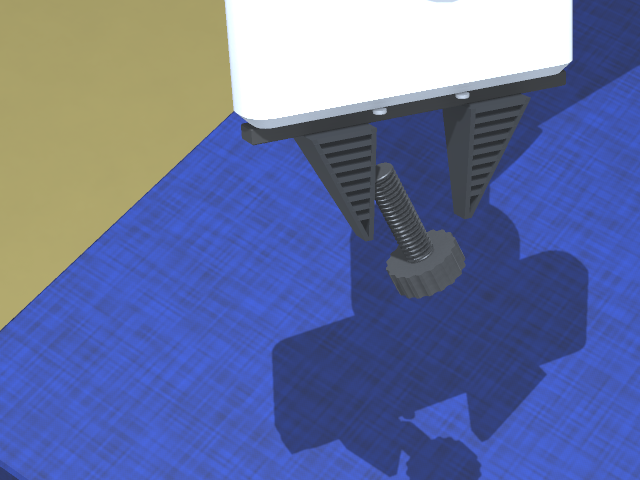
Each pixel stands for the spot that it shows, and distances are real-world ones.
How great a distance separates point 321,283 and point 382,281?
0.105 feet

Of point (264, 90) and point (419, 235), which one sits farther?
point (419, 235)

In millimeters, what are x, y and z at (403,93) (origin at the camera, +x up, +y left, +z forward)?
(52, -30, 558)

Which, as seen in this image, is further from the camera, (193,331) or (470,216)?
(193,331)

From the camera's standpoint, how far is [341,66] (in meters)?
0.544

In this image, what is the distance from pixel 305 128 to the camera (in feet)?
1.818

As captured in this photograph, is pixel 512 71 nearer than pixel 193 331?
Yes

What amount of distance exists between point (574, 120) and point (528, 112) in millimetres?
26

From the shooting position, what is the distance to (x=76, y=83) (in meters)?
2.051

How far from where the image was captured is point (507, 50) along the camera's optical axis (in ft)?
1.876

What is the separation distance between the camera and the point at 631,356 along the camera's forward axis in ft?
2.591

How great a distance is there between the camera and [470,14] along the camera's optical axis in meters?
0.560

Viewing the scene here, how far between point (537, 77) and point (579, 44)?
1.169 feet

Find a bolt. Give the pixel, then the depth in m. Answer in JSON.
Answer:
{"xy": [417, 248], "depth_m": 0.590}

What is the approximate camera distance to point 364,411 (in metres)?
0.770

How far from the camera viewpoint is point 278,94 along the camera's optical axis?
53.7 centimetres

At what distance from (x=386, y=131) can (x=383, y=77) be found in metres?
0.335

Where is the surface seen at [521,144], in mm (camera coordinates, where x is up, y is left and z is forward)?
(54, -113, 881)
